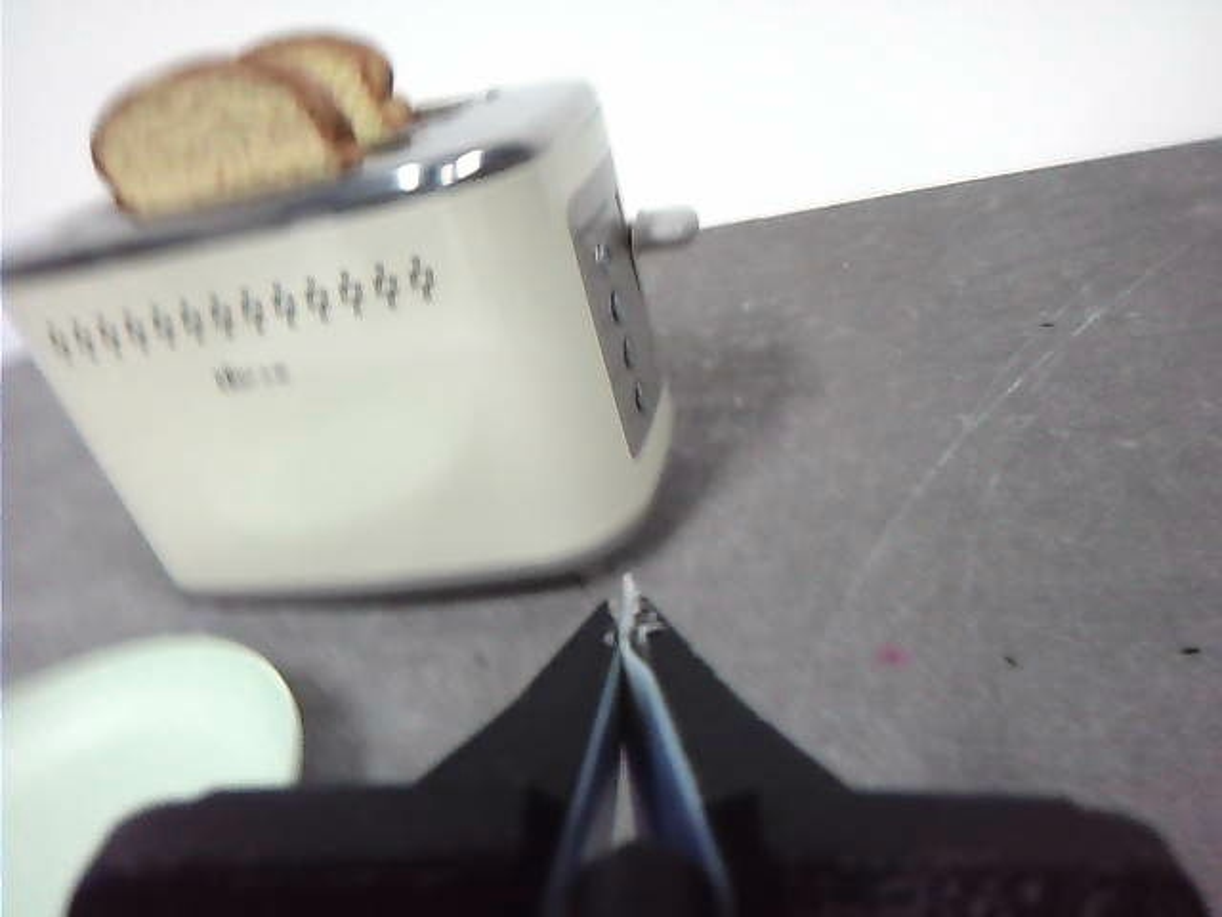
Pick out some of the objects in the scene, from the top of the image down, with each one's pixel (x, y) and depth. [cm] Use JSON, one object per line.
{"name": "bread slice", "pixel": [358, 77], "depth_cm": 36.0}
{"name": "bread slice", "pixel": [186, 138], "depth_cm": 31.8}
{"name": "cream toaster", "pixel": [432, 363], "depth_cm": 31.3}
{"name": "pale green plate", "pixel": [94, 740], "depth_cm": 34.9}

